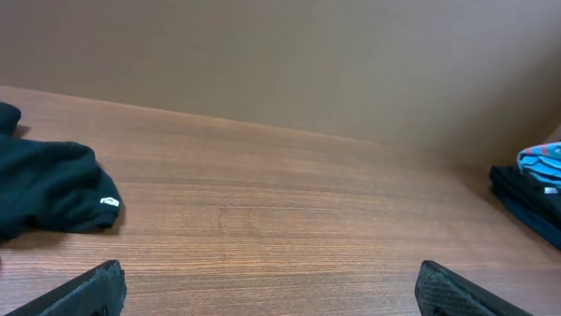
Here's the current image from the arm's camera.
Input: Need to know: does aligning with the white logo require a leftward move of the jaws? Return a boolean.
Output: true
Input: Quick check: fingertips to the white logo, along the approach axis, how far? No need to be exact.
Output: 19 centimetres forward.
Input: how far is the black fabric seen at (44, 186) off the gripper centerline, left or right? No need to be exact.
Output: Maybe 21 centimetres to the left.
Input: how far is the black fabric seen at (44, 186) in front of gripper along the direction its pointing
No need to be exact.
Output: 17 centimetres.
